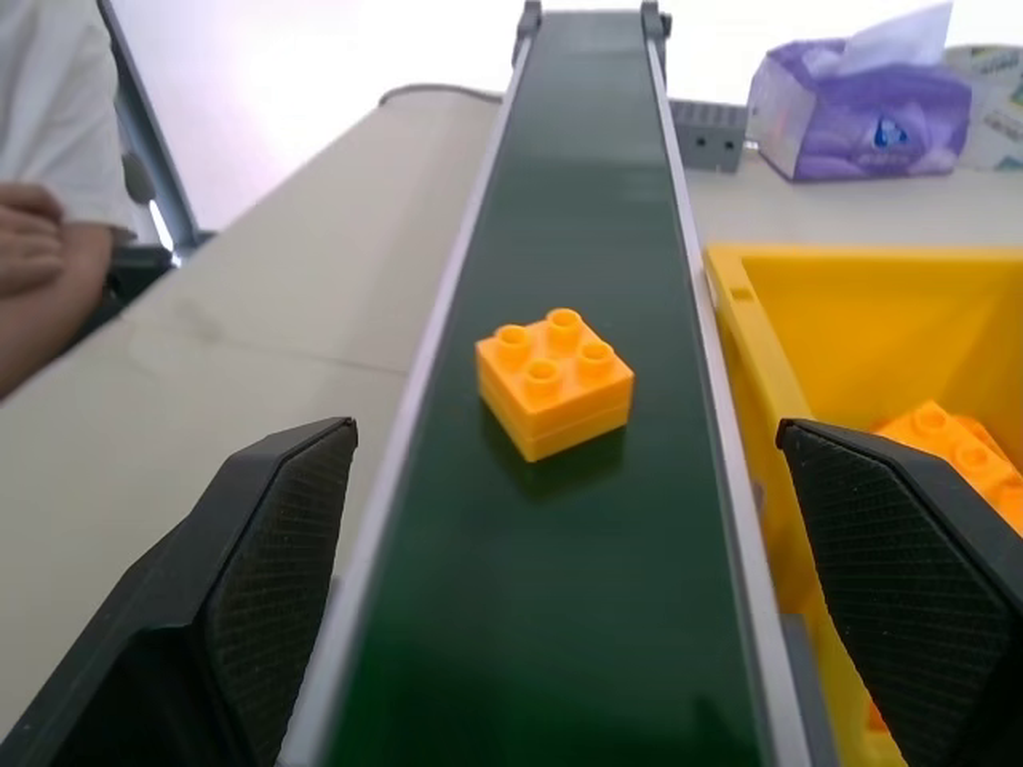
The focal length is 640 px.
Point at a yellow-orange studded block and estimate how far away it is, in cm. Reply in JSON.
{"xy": [555, 384], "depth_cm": 14.2}
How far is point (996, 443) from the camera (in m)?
0.231
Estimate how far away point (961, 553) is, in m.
0.062
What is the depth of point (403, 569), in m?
0.133
